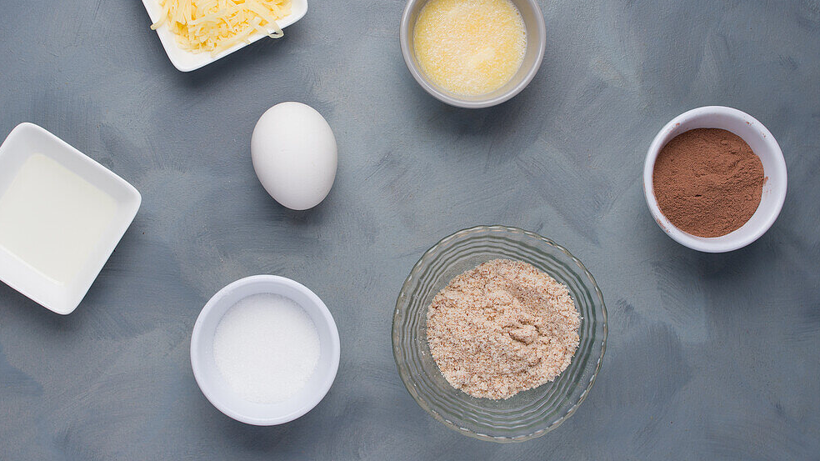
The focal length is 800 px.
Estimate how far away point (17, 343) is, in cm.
44.0
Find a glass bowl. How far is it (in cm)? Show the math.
Pixel: (527, 403)
Endpoints: (457, 232), (533, 438)
Size in the image = sqrt((533 - 457)^2 + (438 - 232)^2) = 220 px
True size ≈ 11.7 cm
Distance from the camera = focal length * true size / size in the image = 800 * 11.7 / 220 = 42.5 cm
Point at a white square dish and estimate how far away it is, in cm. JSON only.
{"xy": [41, 196], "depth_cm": 42.7}
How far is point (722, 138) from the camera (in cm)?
42.8
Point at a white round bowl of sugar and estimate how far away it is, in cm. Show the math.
Pixel: (264, 350)
Endpoints: (238, 420), (292, 281)
Size in the image = sqrt((292 - 238)^2 + (420 - 281)^2) = 149 px
True size ≈ 7.9 cm
Distance from the camera = focal length * true size / size in the image = 800 * 7.9 / 149 = 42.4 cm
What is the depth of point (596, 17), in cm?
45.1
